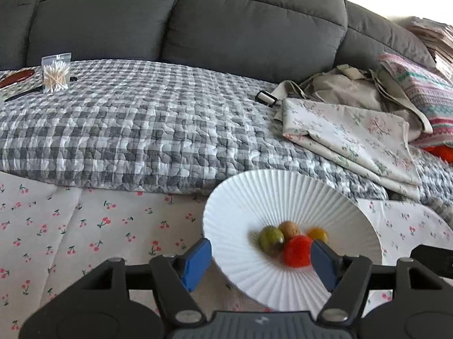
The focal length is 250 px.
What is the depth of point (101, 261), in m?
0.214
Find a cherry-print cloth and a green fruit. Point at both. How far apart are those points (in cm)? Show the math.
Cherry-print cloth: pixel (56, 232), depth ≈ 21.6 cm
Green fruit: pixel (271, 237), depth ≈ 27.2 cm
Difference across the image ≈ 25.4 cm
Depth difference = 27.2 - 21.6 = 5.6 cm
Straight-line distance = sqrt(difference across the image^2 + depth difference^2) = sqrt(25.4^2 + 5.6^2) = 26.0 cm
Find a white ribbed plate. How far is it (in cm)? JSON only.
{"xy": [250, 200], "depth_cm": 31.5}
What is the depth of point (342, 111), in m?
0.538
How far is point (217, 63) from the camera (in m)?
0.693
